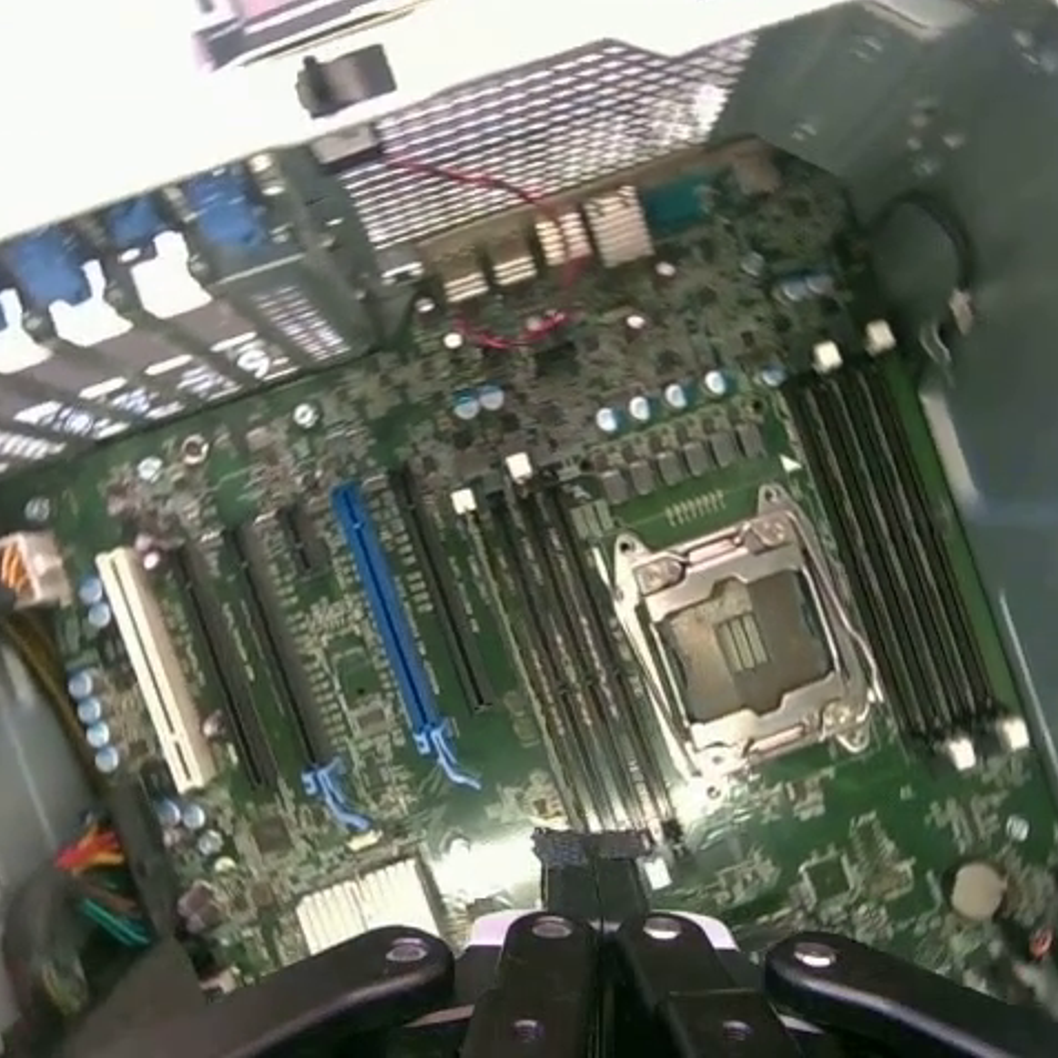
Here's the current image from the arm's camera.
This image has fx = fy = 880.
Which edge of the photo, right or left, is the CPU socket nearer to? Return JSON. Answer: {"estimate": "right"}
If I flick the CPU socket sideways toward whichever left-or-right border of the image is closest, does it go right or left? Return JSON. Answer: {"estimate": "right"}
